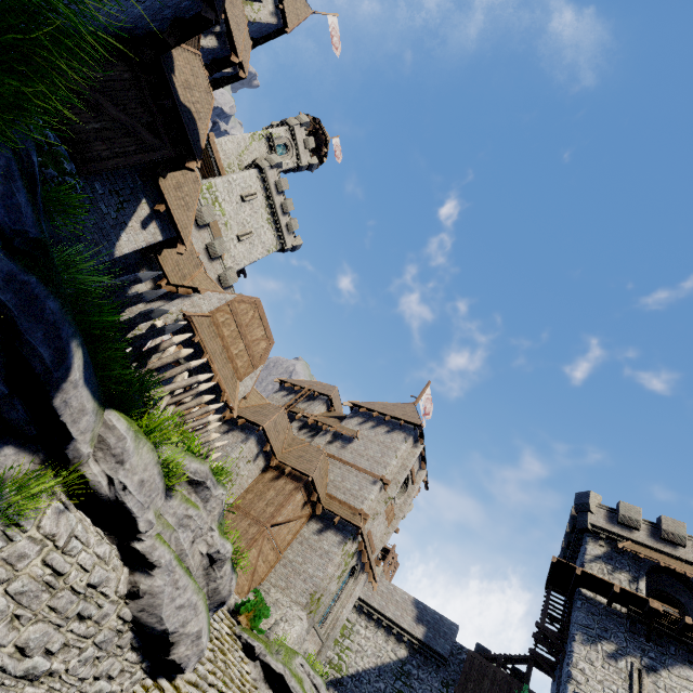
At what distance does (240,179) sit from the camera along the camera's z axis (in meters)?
39.8

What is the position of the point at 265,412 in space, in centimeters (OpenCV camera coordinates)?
(-555, 451, 2384)

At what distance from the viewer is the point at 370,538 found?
23.3m

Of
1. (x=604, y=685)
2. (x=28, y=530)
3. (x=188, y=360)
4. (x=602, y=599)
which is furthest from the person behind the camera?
(x=602, y=599)

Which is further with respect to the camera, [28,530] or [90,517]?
[90,517]

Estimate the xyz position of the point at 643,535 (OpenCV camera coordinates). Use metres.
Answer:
(21.87, 13.91, 25.50)

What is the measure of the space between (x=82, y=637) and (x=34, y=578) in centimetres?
222

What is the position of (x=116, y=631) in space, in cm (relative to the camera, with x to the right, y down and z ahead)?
(-500, 620, 754)

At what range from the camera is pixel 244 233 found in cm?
4119

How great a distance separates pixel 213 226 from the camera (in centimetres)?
3734

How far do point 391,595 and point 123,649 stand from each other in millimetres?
30312

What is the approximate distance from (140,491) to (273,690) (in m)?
14.7

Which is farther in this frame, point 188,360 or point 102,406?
point 188,360

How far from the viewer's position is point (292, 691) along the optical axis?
15.4 meters

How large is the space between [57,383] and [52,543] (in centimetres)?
312

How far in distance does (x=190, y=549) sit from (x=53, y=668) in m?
3.08

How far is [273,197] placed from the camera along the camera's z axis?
43406mm

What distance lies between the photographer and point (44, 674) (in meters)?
6.32

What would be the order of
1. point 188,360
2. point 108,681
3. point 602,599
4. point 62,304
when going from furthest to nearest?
1. point 602,599
2. point 188,360
3. point 108,681
4. point 62,304

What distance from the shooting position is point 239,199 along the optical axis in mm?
40156

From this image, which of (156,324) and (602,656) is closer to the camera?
(156,324)

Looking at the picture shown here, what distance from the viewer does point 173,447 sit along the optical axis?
8656mm

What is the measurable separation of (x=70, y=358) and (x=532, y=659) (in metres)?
37.7
